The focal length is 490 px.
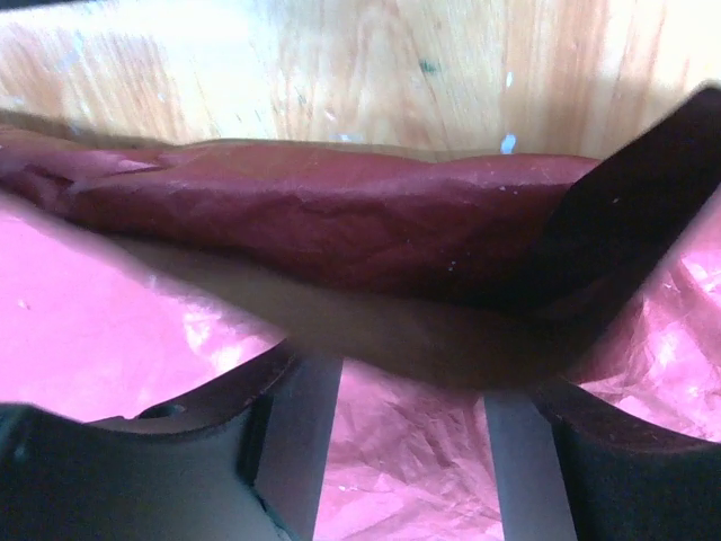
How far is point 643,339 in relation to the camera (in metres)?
0.118

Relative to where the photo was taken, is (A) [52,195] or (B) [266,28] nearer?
(B) [266,28]

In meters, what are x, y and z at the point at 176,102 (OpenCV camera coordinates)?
(-0.047, -0.043, 0.130)

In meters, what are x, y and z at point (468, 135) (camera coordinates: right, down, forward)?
(0.025, -0.032, 0.113)

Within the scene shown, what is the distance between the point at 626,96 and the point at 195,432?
0.103m

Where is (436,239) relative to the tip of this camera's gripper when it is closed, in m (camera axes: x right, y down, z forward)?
(0.005, -0.028, -0.024)

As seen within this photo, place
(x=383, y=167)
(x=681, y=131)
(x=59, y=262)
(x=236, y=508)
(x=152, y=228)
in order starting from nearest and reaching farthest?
(x=236, y=508)
(x=681, y=131)
(x=383, y=167)
(x=152, y=228)
(x=59, y=262)

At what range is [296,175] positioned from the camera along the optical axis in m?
0.127

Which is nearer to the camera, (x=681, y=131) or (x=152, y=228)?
(x=681, y=131)

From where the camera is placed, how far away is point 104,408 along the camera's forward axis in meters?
0.191

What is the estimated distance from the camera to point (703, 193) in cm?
9.7

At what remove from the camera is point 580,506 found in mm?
61

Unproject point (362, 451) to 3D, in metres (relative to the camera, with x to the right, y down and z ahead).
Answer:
(0.001, 0.063, 0.169)

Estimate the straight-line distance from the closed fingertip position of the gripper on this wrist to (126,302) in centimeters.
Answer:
9.7

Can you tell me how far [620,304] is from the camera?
0.115 meters

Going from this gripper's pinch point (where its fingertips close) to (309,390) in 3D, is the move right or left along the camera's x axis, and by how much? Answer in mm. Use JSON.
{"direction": "left", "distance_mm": 27}

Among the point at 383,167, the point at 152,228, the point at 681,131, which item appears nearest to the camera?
the point at 681,131

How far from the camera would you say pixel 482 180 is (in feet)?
0.370

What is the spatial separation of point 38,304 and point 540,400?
0.172 meters

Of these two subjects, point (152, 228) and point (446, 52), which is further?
point (152, 228)

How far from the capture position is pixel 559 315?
0.413 ft

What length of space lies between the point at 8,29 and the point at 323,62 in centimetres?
8.3

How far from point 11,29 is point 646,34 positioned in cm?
15.0

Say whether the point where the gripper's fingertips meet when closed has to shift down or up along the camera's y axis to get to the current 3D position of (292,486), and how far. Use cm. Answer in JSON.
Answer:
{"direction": "down", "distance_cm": 2.7}

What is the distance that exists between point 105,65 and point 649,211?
0.451 ft

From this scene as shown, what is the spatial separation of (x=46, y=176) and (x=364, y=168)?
9.9cm

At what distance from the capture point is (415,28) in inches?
4.03
